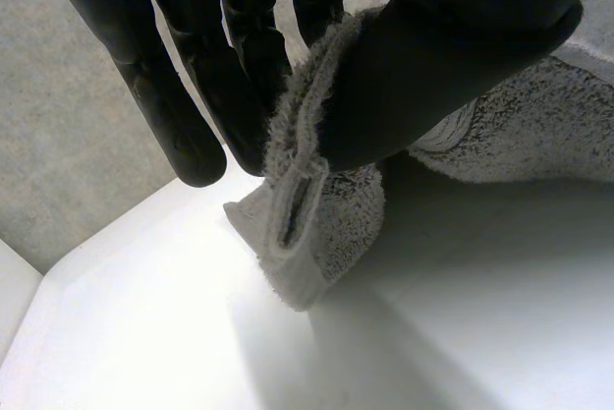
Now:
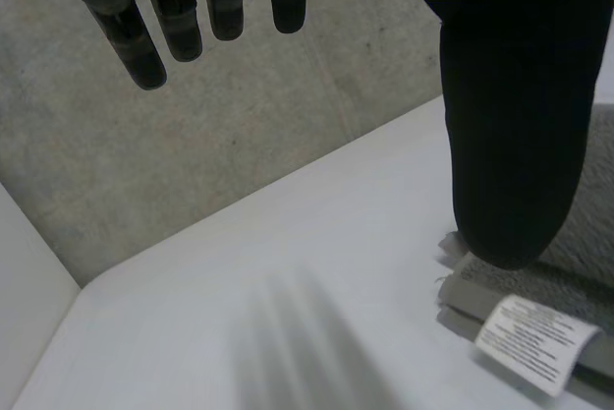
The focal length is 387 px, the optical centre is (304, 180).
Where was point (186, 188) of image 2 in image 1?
[139, 156]
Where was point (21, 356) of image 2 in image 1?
out of view
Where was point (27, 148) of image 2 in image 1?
out of view
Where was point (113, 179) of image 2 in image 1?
[57, 156]
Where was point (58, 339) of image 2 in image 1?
[25, 326]
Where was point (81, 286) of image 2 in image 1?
[42, 273]
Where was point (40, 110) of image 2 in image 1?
out of view
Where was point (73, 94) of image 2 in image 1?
out of view
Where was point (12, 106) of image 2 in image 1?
out of view
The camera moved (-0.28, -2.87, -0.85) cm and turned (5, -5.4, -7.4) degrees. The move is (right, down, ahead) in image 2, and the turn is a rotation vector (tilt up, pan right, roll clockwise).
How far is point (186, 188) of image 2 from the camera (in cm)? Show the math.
In image 1: (139, 156)
Lens distortion: small
Without the rotation = (139, 156) rotated by (-5, 5.4, 7.4) degrees = (183, 172)
Parallax in y = 172 - 188 = -16 px
Pixels from centre = 172 - 180 = -8 px
Depth = (focal length · move down - pixels from centre · move ahead) / parallax = (387 · (-2.87) - (-8) · (-0.85)) / (-16) = (-1110.69 - 6.8) / (-16) = -1117.49 / (-16) = 69.8 cm
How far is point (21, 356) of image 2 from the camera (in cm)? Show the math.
In image 1: out of view, so can't triangulate
Estimated depth ≈ 46.2 cm
